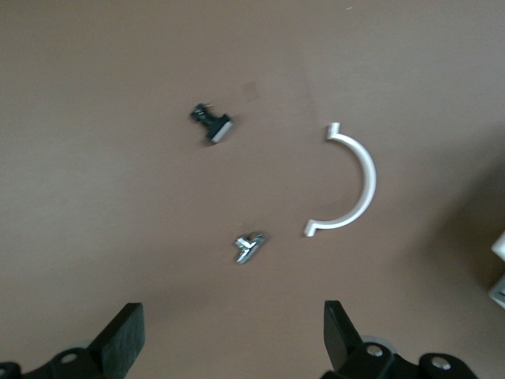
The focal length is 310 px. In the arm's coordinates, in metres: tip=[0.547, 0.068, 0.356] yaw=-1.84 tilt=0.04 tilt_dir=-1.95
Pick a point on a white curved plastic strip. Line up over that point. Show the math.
White curved plastic strip: pixel (312, 225)
Going straight down, the gripper lands at: (240, 210)
Error right in the picture ≈ 0.121 m
Error up in the picture ≈ -0.027 m
Picture right, in the arm's axes = (cos(yaw), sin(yaw)) = (cos(-1.84), sin(-1.84)) = (-0.266, -0.964)
Picture up, in the arm's axes = (-sin(yaw), cos(yaw)) = (0.964, -0.266)
Move = error right × picture right + error up × picture up = 0.121 × (-0.266, -0.964) + (-0.027) × (0.964, -0.266) = (-0.058, -0.109) m
Goal = tip + move = (0.547, 0.068) + (-0.058, -0.109) = (0.489, -0.041) m
Length of the move = √((-0.058)² + (-0.109)²) = 0.123 m
Lined up already (within 0.02 m)? 0.123 ≥ 0.02, so no
